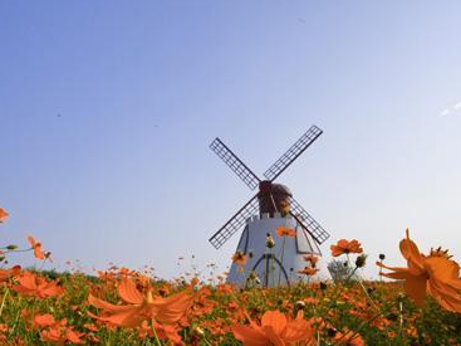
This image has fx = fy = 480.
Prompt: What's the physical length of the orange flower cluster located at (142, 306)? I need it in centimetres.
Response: 5.7

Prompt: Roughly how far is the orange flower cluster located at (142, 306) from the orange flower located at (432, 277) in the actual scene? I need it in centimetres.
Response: 18.1

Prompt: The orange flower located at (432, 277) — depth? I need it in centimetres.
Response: 30.5

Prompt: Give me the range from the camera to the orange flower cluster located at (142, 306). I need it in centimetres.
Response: 27.4

